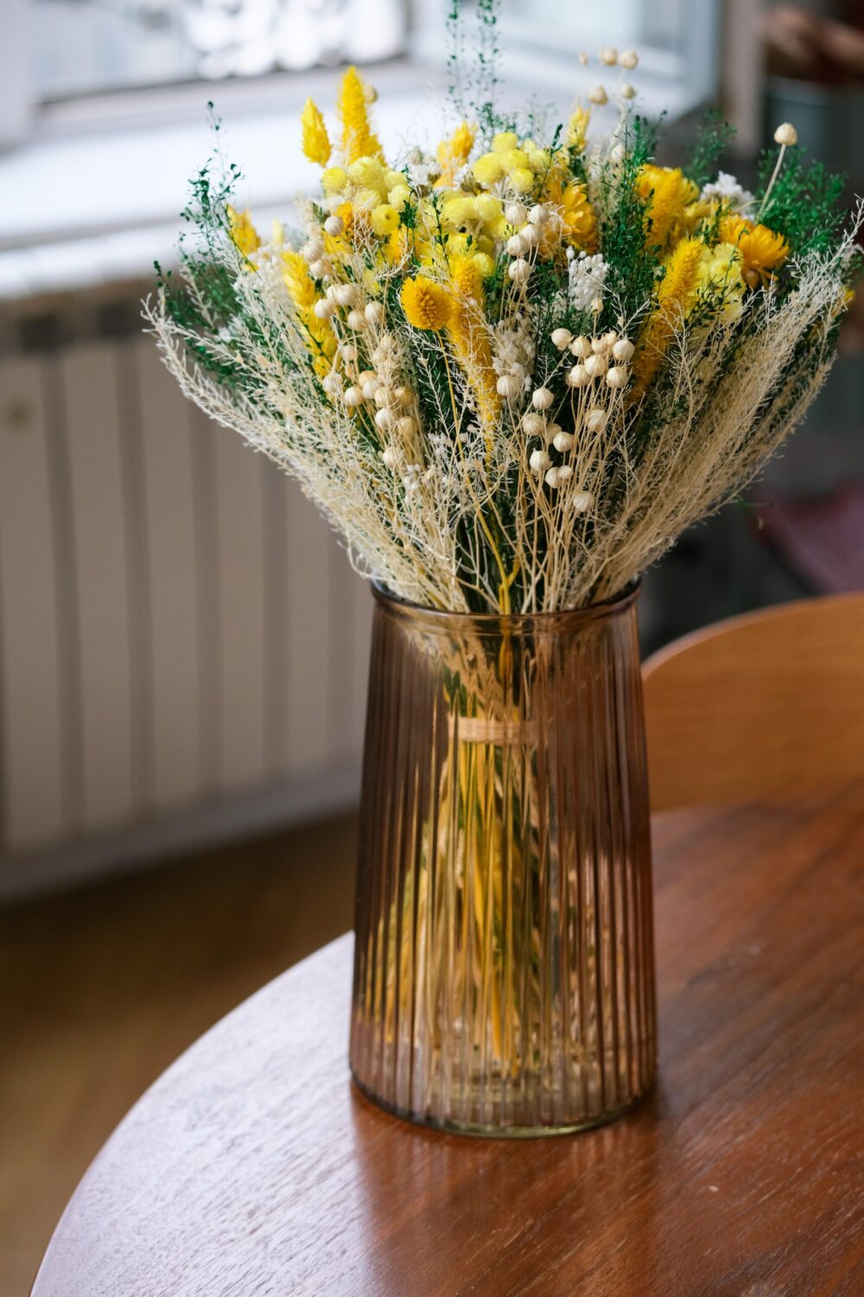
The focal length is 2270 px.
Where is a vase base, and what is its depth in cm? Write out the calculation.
Position in the image: (497, 1128)
Endpoints: (357, 1090), (639, 1103)
Span in the image = √((639 − 357)² + (1103 − 1090)²) = 282 px
Real span ≈ 11.8 cm
Distance = focal length × real span / span in the image = 2270 × 11.8 / 282 = 95.0 cm
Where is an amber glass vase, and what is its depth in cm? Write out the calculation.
Position in the image: (502, 869)
Endpoints: (502, 1134), (506, 616)
Span in the image = √((506 − 502)² + (1134 − 616)²) = 518 px
Real span ≈ 20.9 cm
Distance = focal length × real span / span in the image = 2270 × 20.9 / 518 = 91.6 cm
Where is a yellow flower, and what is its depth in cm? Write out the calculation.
Position in the image: (473, 338)
Endpoints: (460, 257), (489, 444)
Span in the image = √((489 − 460)² + (444 − 257)²) = 189 px
Real span ≈ 7.0 cm
Distance = focal length × real span / span in the image = 2270 × 7.0 / 189 = 84.1 cm
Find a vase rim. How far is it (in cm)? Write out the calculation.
Position in the image: (510, 618)
Endpoints: (385, 610), (637, 597)
Span in the image = √((637 − 385)² + (610 − 597)²) = 252 px
Real span ≈ 9.9 cm
Distance = focal length × real span / span in the image = 2270 × 9.9 / 252 = 89.2 cm
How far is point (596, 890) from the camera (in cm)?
91.9
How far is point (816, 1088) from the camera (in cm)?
97.7
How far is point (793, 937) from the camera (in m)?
1.079
